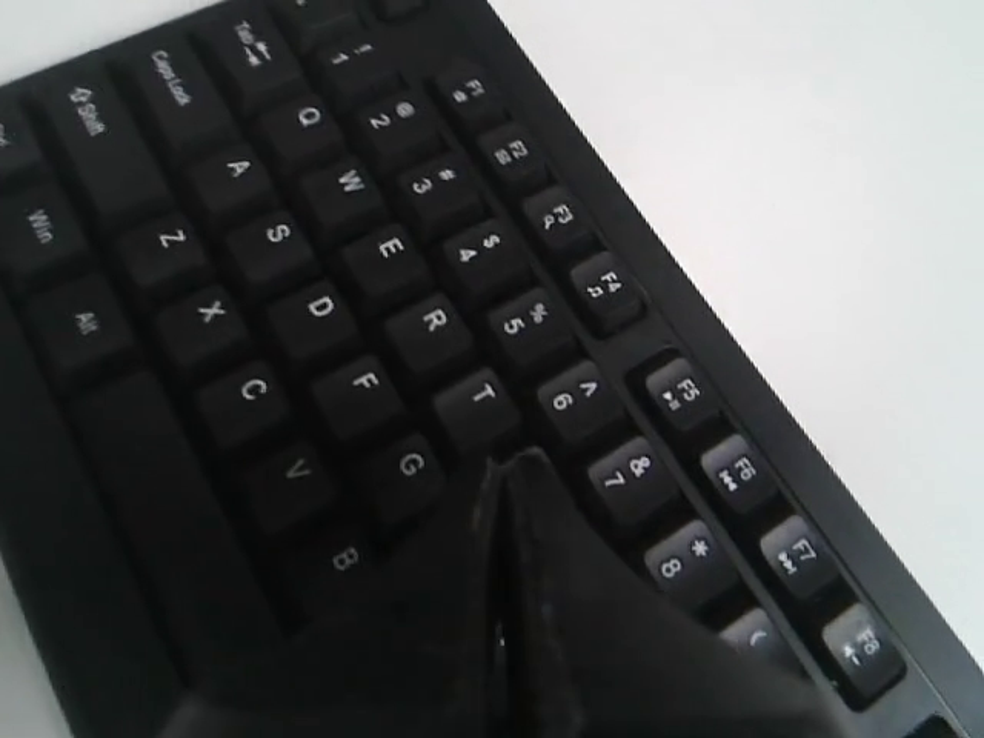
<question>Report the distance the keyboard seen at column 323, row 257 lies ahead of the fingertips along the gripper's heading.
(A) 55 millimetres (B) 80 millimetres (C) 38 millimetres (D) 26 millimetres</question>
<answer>A</answer>
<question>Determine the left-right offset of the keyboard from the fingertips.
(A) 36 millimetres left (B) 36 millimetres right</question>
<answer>A</answer>
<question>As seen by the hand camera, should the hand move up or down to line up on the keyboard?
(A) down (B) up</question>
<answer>B</answer>
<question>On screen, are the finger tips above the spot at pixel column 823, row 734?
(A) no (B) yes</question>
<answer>B</answer>
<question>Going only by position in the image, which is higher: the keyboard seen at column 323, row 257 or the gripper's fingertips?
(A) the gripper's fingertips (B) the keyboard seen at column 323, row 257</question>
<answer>B</answer>
